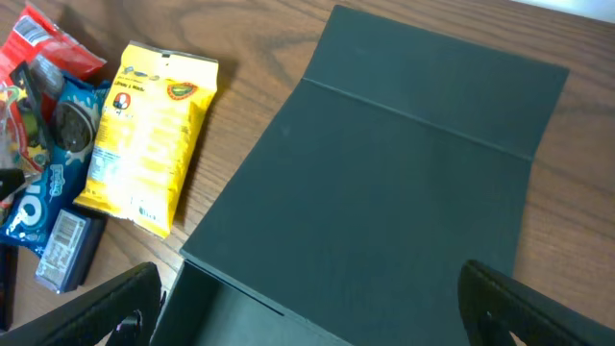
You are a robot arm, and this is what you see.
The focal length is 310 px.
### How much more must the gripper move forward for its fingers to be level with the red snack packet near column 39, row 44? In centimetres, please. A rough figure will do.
27 centimetres.

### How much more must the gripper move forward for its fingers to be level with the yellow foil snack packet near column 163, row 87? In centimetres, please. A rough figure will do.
22 centimetres.

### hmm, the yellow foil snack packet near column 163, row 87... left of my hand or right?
Left.

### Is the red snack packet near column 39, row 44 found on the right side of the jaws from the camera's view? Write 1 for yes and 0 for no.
0

